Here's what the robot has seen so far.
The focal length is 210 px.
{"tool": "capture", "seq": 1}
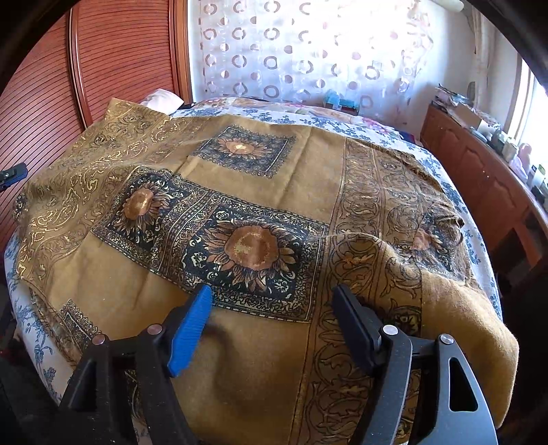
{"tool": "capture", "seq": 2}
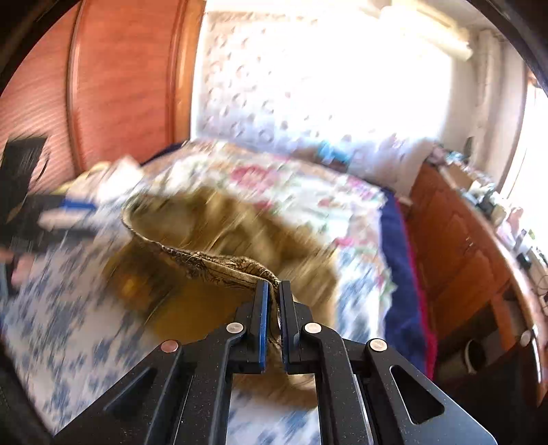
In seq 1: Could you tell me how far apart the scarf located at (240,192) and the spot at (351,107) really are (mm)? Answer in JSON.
{"estimate_mm": 1867}
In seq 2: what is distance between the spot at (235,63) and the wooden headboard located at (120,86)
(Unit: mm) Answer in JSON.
{"estimate_mm": 1349}
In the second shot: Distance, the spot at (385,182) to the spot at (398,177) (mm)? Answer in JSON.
{"estimate_mm": 152}
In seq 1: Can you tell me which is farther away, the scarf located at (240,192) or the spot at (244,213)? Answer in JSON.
{"estimate": "scarf located at (240,192)"}
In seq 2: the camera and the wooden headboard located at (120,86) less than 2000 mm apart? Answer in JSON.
{"estimate": true}
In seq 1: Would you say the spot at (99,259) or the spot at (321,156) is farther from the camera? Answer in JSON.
{"estimate": "spot at (321,156)"}
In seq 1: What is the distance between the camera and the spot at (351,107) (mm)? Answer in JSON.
{"estimate_mm": 1533}
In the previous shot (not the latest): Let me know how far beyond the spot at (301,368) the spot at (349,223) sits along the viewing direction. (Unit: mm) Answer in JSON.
{"estimate_mm": 70}
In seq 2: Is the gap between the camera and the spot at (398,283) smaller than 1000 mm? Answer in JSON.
{"estimate": true}
